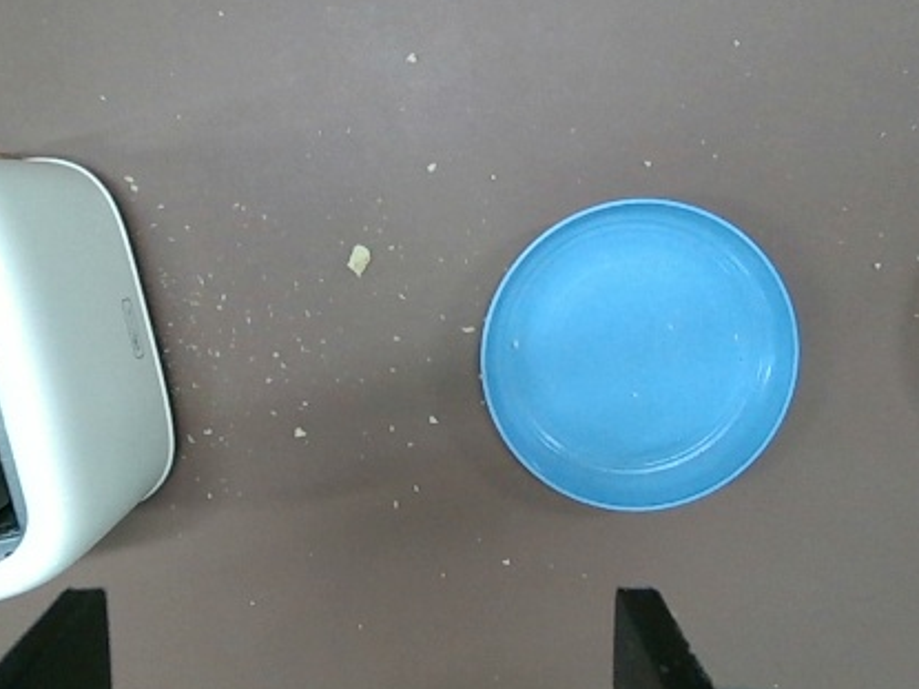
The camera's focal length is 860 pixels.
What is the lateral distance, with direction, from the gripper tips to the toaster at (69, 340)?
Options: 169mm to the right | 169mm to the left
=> 169mm to the left
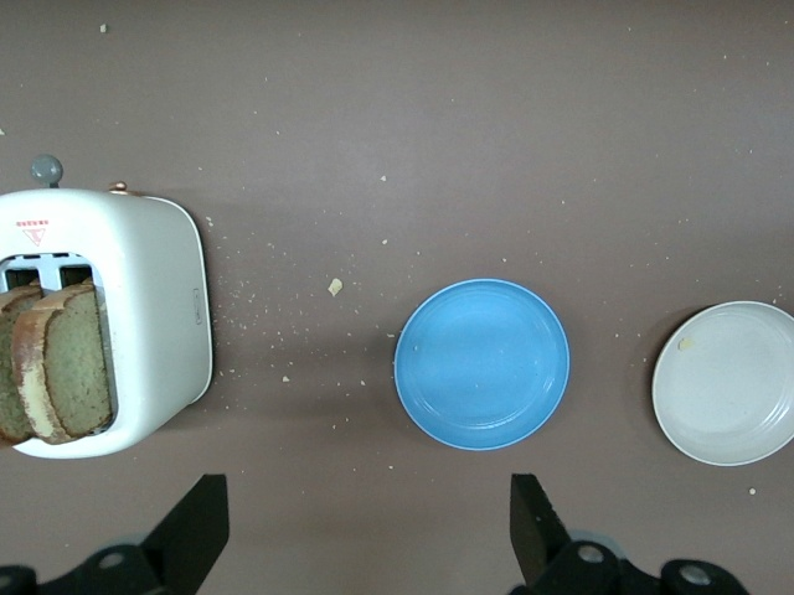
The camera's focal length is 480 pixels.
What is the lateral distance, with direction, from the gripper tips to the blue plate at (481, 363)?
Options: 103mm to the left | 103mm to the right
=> 103mm to the right
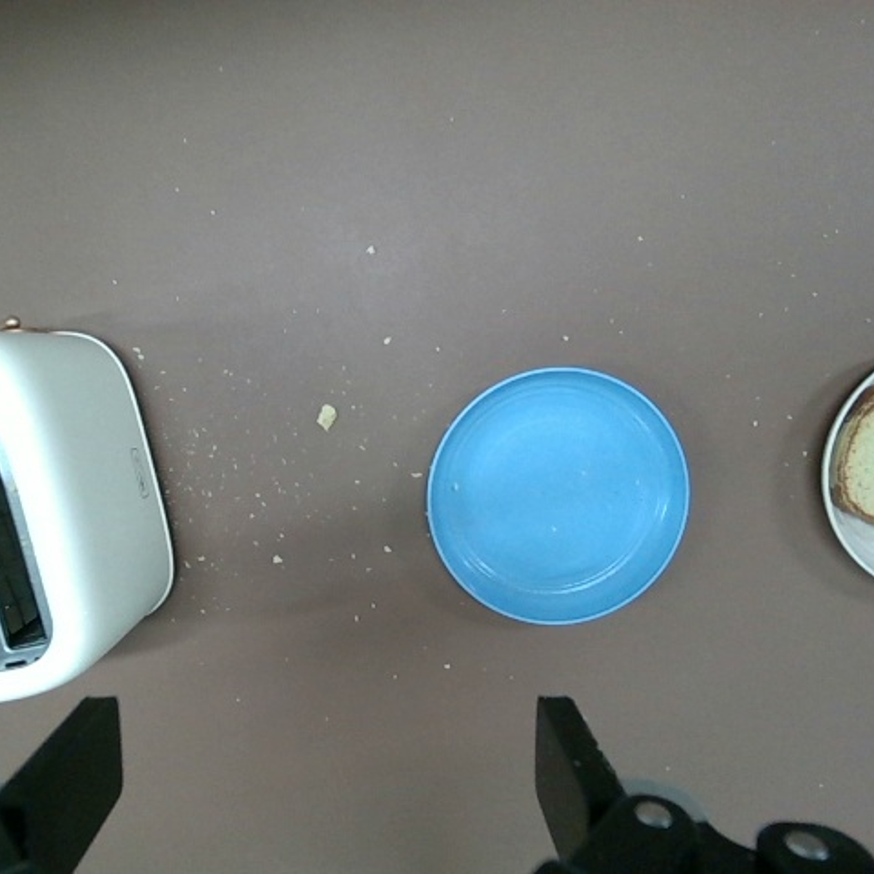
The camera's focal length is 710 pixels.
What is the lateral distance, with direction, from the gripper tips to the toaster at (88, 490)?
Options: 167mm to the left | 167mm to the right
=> 167mm to the left
